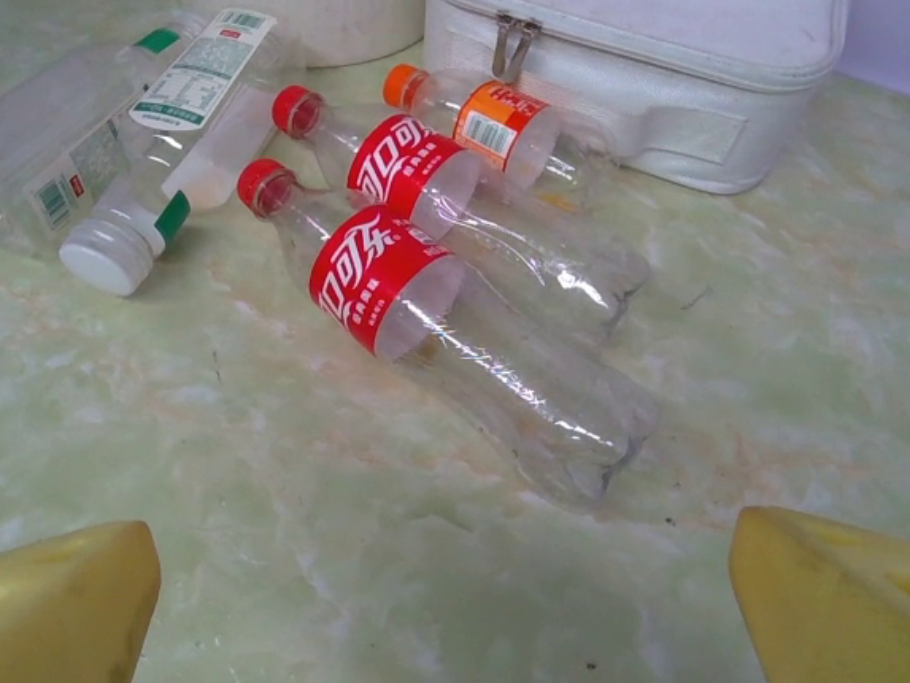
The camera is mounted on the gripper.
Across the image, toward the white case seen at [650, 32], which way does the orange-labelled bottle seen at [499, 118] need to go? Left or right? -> right
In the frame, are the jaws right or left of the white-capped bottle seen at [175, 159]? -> right
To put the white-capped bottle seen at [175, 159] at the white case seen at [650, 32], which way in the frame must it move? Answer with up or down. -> up
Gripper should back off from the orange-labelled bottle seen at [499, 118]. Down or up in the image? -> down
